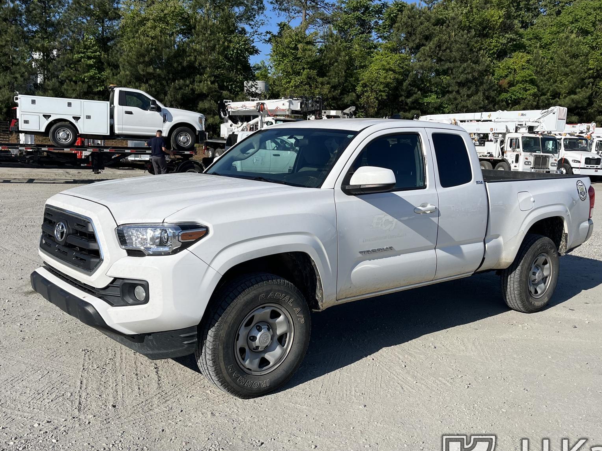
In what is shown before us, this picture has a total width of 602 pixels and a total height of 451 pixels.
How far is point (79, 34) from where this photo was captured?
34.8 meters

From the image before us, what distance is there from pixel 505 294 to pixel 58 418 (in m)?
4.28

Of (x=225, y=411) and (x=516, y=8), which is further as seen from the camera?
(x=516, y=8)

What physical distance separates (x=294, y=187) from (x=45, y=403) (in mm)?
2200

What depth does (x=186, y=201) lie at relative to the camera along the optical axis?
12.6 feet

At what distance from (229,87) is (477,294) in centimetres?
3022

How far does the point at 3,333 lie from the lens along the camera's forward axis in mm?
5000

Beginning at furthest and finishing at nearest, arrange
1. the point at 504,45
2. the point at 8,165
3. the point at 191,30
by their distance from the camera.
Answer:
the point at 504,45, the point at 191,30, the point at 8,165

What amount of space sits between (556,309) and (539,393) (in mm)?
2375

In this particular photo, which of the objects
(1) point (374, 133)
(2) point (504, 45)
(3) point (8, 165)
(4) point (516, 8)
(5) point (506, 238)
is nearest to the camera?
(1) point (374, 133)

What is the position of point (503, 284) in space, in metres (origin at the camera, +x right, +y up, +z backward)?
(2.06, -0.60, -5.98)

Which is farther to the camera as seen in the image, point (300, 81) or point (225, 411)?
point (300, 81)

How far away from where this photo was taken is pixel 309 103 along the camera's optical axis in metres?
23.6

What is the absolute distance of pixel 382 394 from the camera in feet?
13.5

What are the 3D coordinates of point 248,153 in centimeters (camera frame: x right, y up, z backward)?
(-47, 65, -533)

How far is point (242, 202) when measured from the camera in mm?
3903

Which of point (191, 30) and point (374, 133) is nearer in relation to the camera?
point (374, 133)

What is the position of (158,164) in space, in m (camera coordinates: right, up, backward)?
(-4.05, 1.73, -16.93)

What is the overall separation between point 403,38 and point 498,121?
19.5 metres

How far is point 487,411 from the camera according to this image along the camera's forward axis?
153 inches

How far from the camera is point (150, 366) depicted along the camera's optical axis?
4.49 metres

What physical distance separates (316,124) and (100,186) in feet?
6.26

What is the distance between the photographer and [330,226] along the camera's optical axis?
13.8ft
